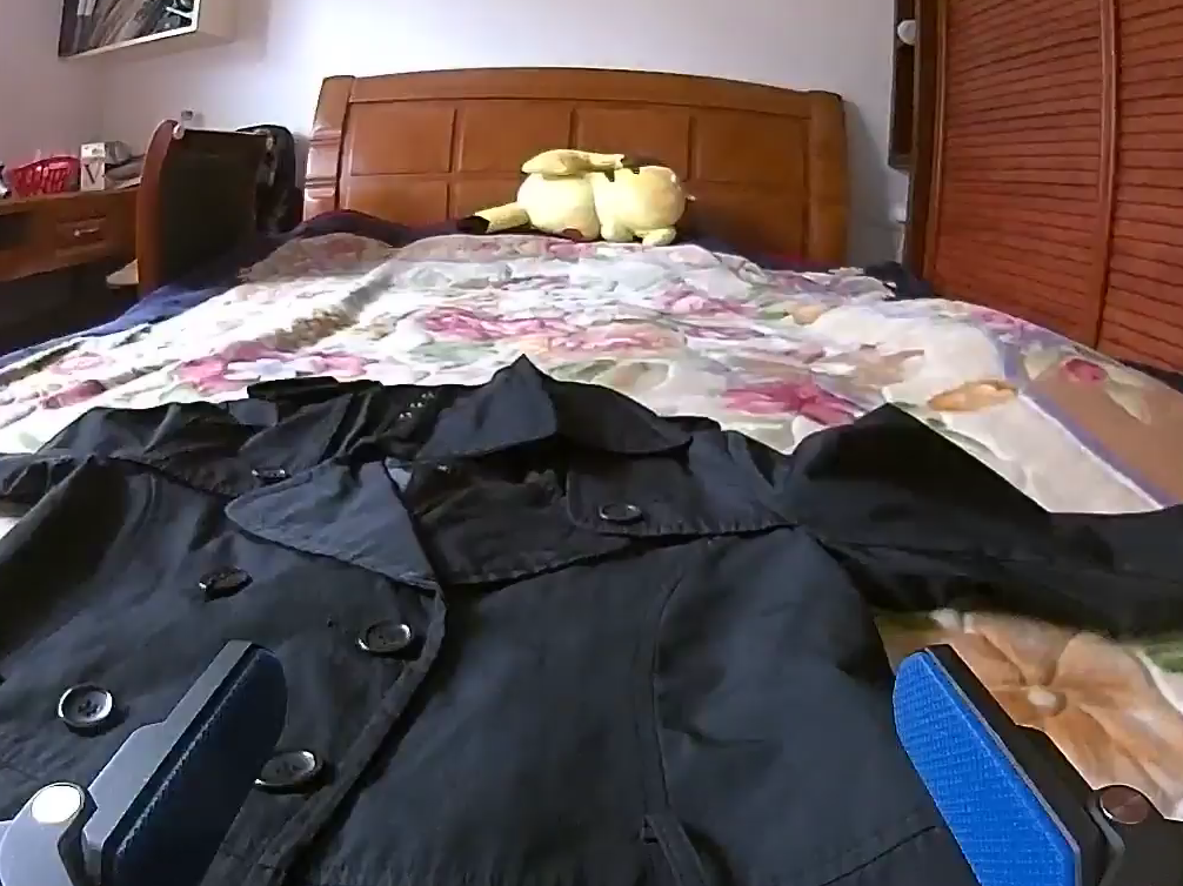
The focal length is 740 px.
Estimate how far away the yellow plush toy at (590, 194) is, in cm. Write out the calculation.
Actual span: about 38.3 cm
Opposite edges: (519, 189), (686, 203)
Apparent span = sqrt((686 - 519)^2 + (203 - 189)^2) = 168 px
Depth = focal length * actual span / apparent span = 740 * 38.3 / 168 = 168.7 cm
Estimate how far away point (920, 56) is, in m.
1.410
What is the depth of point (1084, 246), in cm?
91.8
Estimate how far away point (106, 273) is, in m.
1.544
